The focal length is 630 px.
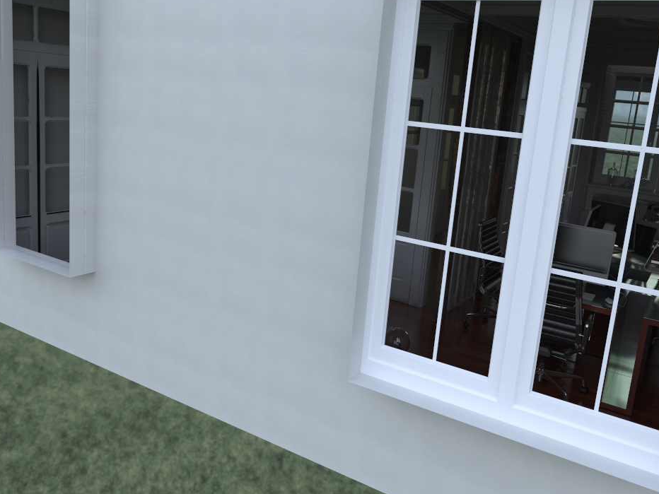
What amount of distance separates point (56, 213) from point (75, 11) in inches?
100

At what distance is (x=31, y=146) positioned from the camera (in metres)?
5.58

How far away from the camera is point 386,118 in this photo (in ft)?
9.49

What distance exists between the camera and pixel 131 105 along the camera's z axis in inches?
157

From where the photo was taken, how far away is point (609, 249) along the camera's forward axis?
4672 mm

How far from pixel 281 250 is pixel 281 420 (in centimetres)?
102

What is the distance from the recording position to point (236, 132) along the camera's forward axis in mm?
3561

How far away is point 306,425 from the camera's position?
363 centimetres

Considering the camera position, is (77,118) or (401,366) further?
(77,118)

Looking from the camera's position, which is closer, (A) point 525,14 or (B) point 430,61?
(A) point 525,14

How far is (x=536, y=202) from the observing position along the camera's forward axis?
259cm

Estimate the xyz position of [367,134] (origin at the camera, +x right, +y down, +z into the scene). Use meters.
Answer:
(0.19, -0.56, 3.11)

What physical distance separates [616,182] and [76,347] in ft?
21.5

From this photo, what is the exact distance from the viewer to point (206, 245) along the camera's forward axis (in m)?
3.83

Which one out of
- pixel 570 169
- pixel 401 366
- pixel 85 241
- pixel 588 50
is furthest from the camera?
pixel 570 169

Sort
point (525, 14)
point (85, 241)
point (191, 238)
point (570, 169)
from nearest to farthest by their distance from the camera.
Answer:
1. point (191, 238)
2. point (85, 241)
3. point (525, 14)
4. point (570, 169)

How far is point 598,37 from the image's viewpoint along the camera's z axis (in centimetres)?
727

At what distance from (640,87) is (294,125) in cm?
595

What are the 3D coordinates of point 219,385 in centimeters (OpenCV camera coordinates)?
(-68, 86, 396)

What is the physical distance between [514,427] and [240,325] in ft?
5.62

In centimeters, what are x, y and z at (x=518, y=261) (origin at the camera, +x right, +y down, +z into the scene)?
(81, 6, 267)

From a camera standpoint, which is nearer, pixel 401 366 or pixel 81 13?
pixel 401 366

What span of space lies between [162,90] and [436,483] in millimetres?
2731
